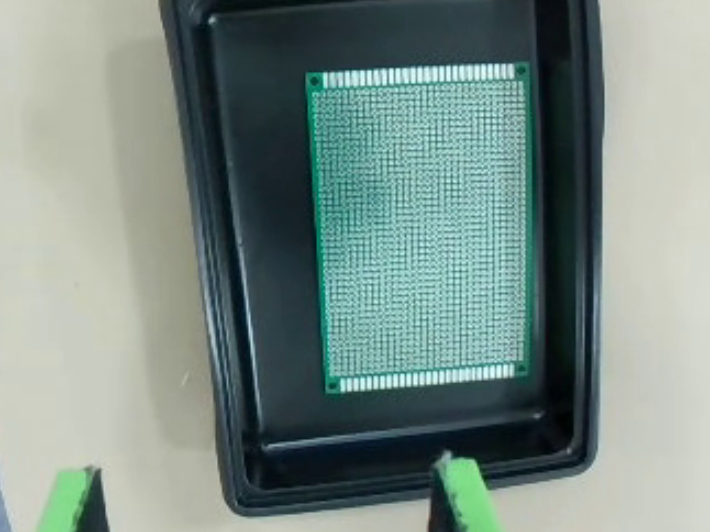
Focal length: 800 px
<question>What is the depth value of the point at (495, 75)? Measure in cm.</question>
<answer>approx. 27.2 cm</answer>
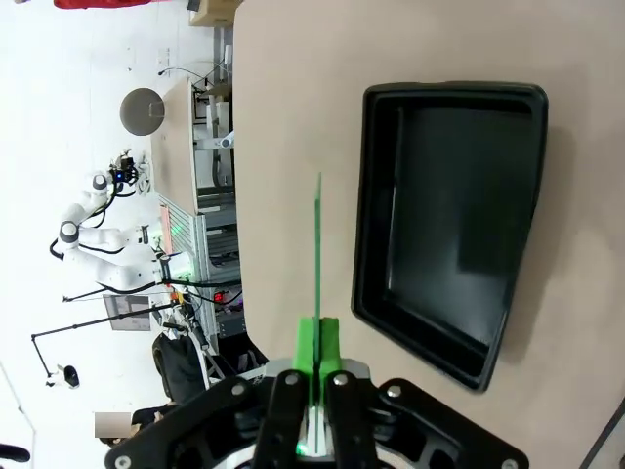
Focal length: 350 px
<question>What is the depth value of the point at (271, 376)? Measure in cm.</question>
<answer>approx. 11.1 cm</answer>
